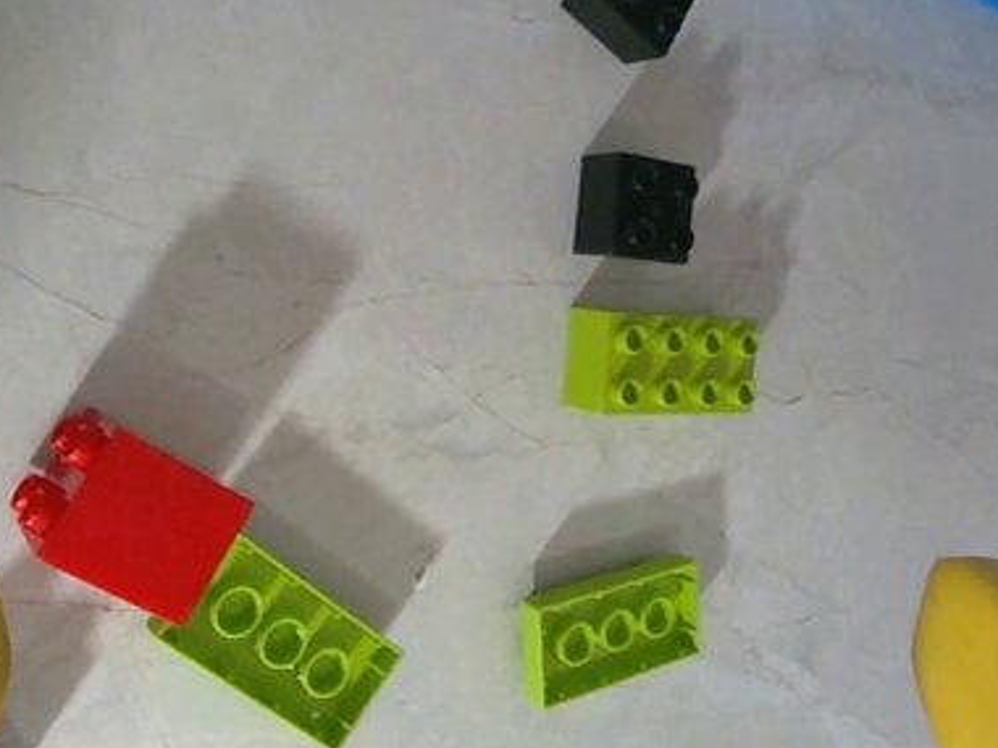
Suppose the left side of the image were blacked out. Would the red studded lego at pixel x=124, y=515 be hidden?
yes
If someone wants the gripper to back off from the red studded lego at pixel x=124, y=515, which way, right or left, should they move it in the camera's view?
right
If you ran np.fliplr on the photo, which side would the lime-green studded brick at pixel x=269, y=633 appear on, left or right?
right
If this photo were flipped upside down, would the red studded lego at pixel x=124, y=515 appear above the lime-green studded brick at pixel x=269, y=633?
no
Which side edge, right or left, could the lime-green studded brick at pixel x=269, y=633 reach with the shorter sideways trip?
left
